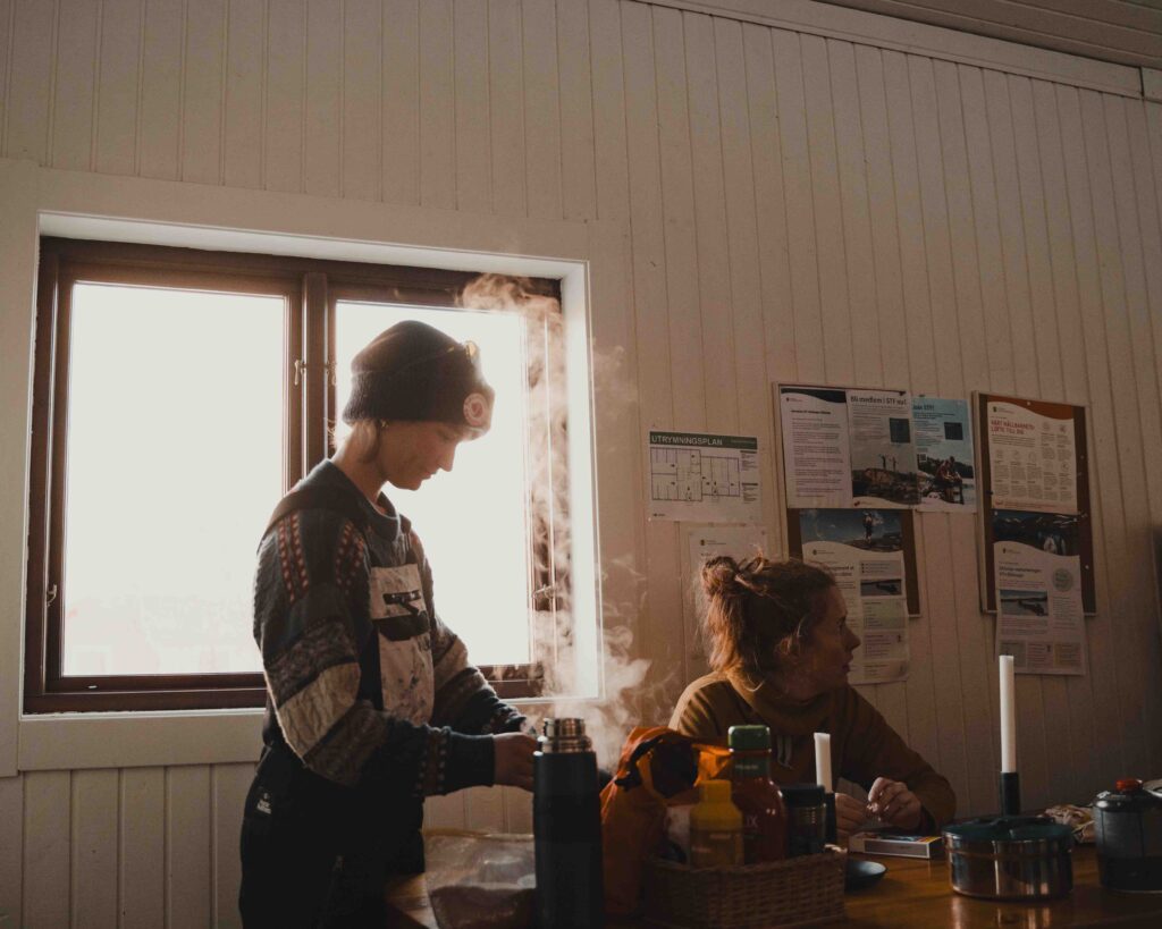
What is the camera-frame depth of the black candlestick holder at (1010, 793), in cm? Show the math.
Opposite edges: (1009, 771), (1011, 815)
True span parallel to the image plane: about 6.8 cm
Apparent span = sqrt((1011 - 1009)^2 + (815 - 771)^2) = 44 px
Focal length: about 1200 px
Depth = focal length * true span / apparent span = 1200 * 6.8 / 44 = 185.5 cm
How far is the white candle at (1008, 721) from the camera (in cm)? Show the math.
Opposite edges: (1006, 654), (1009, 773)
True span parallel to the image plane: about 18.1 cm
Apparent span = sqrt((1009 - 1006)^2 + (773 - 654)^2) = 119 px
Depth = focal length * true span / apparent span = 1200 * 18.1 / 119 = 182.5 cm
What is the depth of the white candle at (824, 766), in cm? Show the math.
Opposite edges: (823, 732), (826, 792)
True span parallel to the image plane: about 9.5 cm
Apparent span = sqrt((826 - 823)^2 + (792 - 732)^2) = 60 px
Depth = focal length * true span / apparent span = 1200 * 9.5 / 60 = 190.0 cm
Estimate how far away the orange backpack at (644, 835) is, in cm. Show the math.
Opposite edges: (723, 747), (611, 919)
True span parallel to the image plane: about 27.3 cm
Apparent span = sqrt((723 - 611)^2 + (919 - 747)^2) = 205 px
Depth = focal length * true span / apparent span = 1200 * 27.3 / 205 = 159.8 cm
